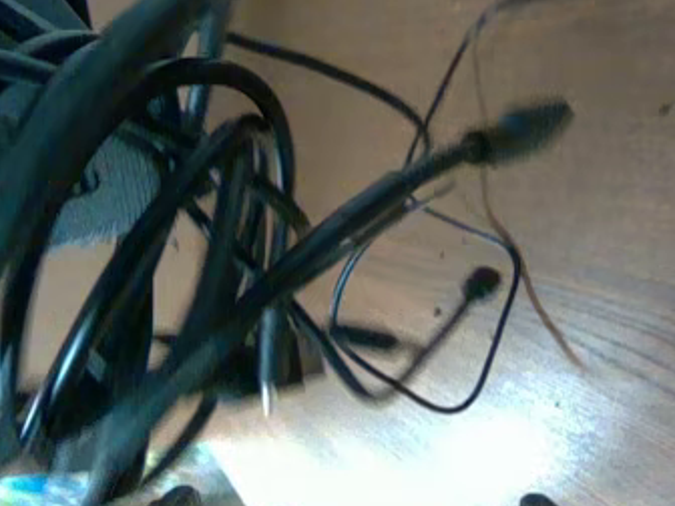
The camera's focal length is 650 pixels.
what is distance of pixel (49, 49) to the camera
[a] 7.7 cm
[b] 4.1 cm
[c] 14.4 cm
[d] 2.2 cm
c
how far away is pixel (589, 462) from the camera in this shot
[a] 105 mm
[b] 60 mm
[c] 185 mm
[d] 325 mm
d
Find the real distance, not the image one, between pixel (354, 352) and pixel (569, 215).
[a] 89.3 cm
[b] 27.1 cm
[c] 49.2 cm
b
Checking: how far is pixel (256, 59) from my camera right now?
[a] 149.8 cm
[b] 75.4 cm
b
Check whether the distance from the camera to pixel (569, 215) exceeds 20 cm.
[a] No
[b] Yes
b
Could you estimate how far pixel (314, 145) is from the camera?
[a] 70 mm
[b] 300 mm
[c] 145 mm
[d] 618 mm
d
